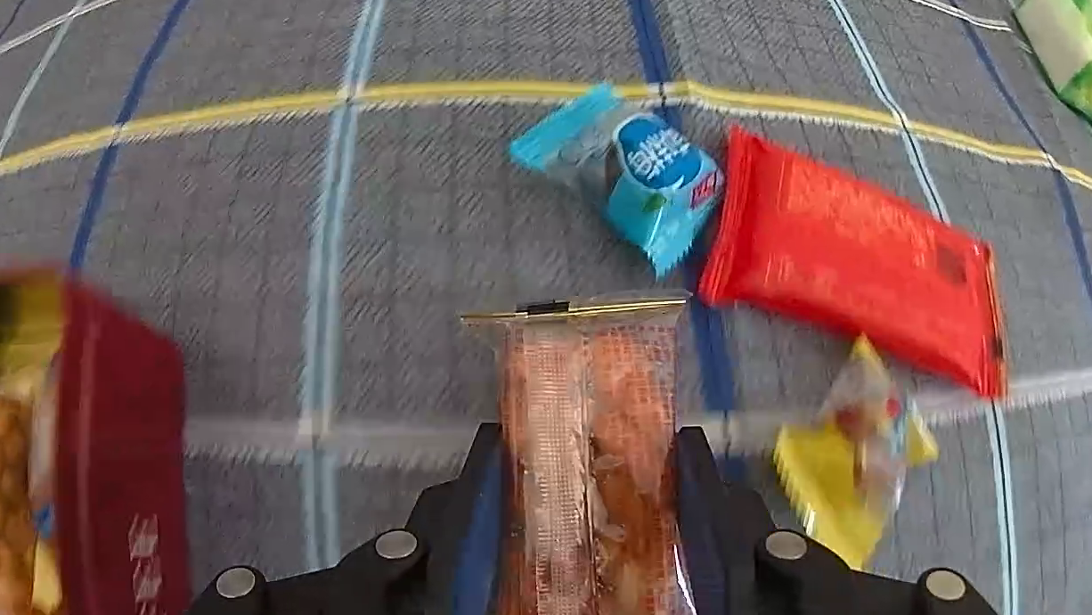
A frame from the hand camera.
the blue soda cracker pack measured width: 2.9 cm.
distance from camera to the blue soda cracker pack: 13.3 cm.
